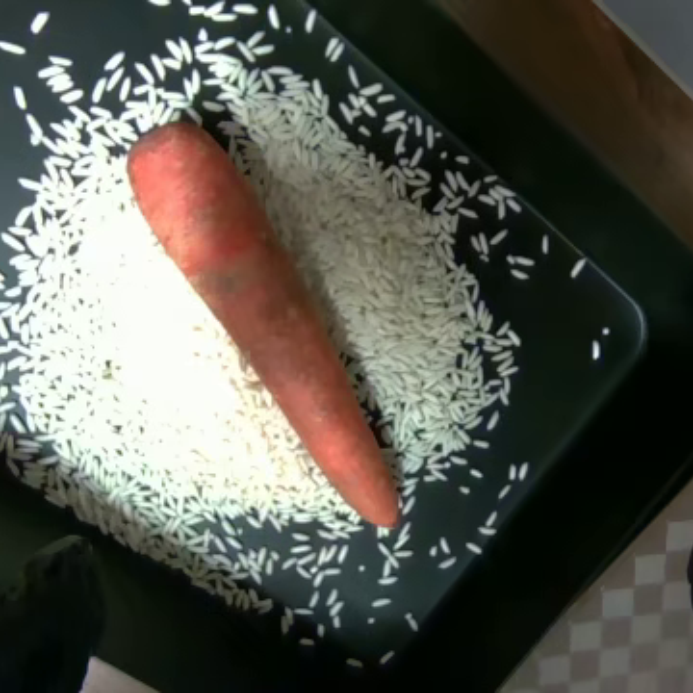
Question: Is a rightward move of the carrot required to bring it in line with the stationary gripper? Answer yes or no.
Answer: Yes.

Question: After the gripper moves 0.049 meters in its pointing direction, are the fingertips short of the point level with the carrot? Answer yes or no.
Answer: Yes.

